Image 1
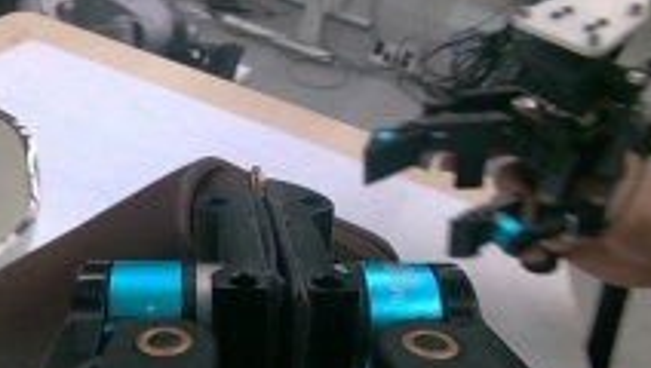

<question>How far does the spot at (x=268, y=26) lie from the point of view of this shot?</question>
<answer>approx. 294.1 centimetres</answer>
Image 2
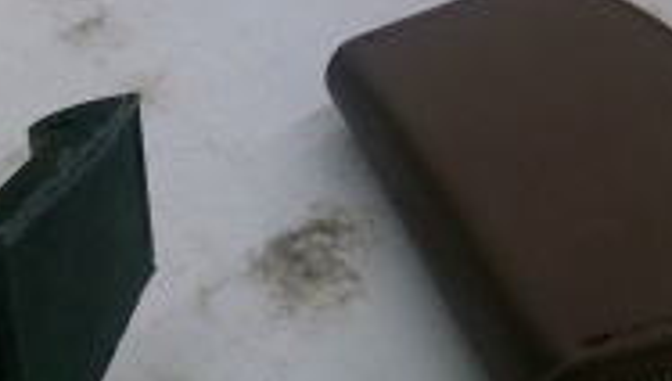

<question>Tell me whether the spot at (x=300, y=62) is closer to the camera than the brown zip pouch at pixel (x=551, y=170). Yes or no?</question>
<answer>no</answer>
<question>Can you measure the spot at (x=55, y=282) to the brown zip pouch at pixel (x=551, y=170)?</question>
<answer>approx. 11.8 centimetres</answer>
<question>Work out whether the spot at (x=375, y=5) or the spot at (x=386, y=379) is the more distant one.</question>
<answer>the spot at (x=375, y=5)</answer>
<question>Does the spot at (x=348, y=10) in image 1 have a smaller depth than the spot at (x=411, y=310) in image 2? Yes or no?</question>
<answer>no</answer>
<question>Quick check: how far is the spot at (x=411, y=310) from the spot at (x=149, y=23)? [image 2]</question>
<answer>approx. 12.9 centimetres</answer>
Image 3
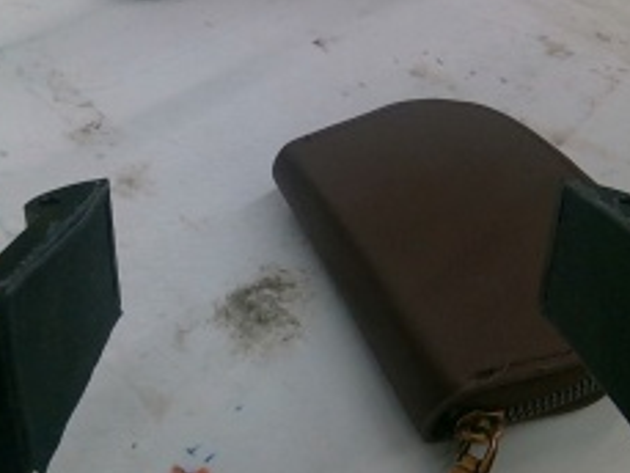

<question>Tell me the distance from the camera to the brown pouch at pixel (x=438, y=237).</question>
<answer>approx. 17.3 centimetres</answer>
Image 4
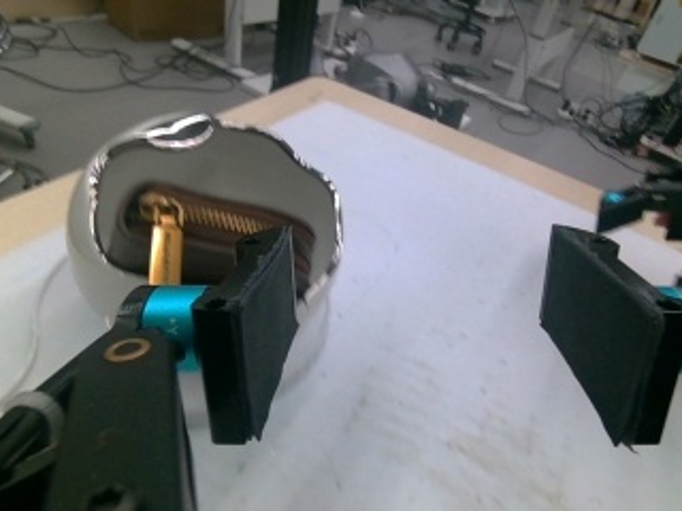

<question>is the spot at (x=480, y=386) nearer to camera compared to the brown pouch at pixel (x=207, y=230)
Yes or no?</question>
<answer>no</answer>
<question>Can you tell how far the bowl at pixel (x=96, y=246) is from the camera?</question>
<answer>approx. 20.2 centimetres</answer>
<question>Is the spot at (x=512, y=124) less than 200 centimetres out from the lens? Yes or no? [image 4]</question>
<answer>no</answer>
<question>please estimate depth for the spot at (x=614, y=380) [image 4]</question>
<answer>approx. 7.7 centimetres</answer>
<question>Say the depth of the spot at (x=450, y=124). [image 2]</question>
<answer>approx. 17.7 centimetres</answer>
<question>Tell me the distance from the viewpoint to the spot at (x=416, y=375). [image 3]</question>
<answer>approx. 15.0 centimetres</answer>
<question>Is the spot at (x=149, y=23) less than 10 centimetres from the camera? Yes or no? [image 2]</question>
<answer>no</answer>
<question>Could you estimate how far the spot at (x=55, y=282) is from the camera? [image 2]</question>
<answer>approx. 7.7 centimetres</answer>
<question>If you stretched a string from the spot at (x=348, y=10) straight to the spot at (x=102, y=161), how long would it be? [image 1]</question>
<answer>approx. 299.9 centimetres</answer>
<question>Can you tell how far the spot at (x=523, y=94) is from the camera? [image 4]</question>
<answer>approx. 253.7 centimetres</answer>
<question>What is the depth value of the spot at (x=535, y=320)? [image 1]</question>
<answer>approx. 47.2 centimetres</answer>
